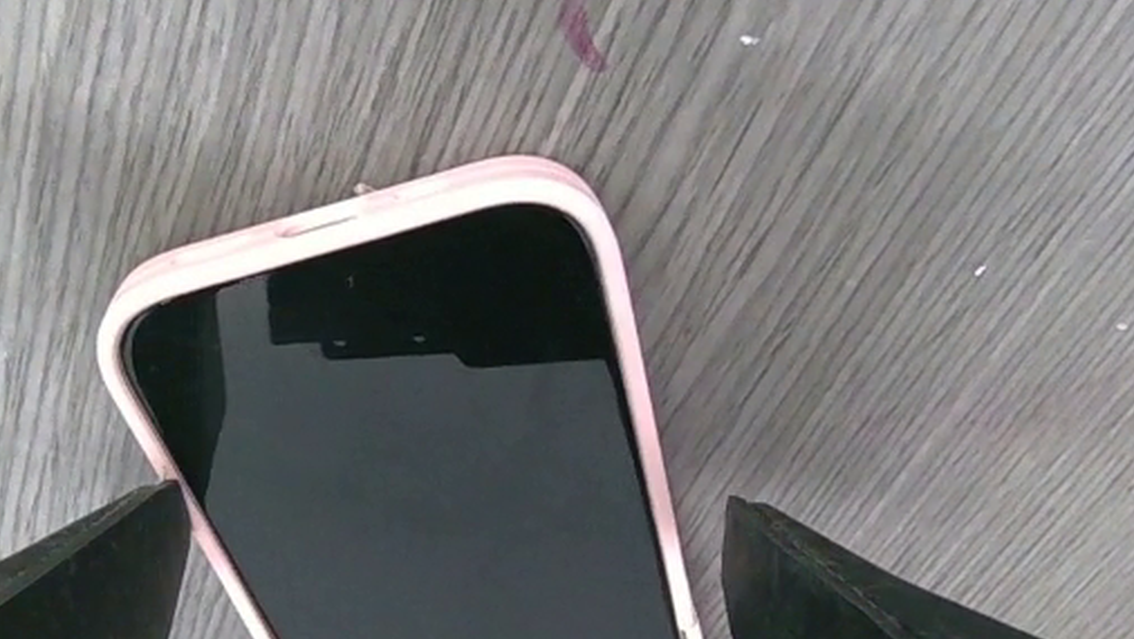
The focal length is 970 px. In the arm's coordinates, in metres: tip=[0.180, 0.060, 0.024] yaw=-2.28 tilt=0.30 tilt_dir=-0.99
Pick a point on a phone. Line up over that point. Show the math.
Phone: at (373, 364)
Spot straight below the gripper: (443, 476)
Gap right in the picture ~ -0.010 m
Gap up in the picture ~ 0.022 m
Picture right, in the arm's axes = (cos(yaw), sin(yaw)) = (cos(-2.28), sin(-2.28)) = (-0.651, -0.759)
Picture up, in the arm's axes = (-sin(yaw), cos(yaw)) = (0.759, -0.651)
Move = gap right * picture right + gap up * picture up = -0.010 * (-0.651, -0.759) + 0.022 * (0.759, -0.651) = (0.023, -0.007) m
Target = tip + move = (0.180, 0.060) + (0.023, -0.007) = (0.203, 0.053) m
Length of the move = sqrt(0.023**2 + (-0.007)**2) = 0.024 m
Lined up before the move (within 0.02 m)? 0.024 >= 0.02, so no
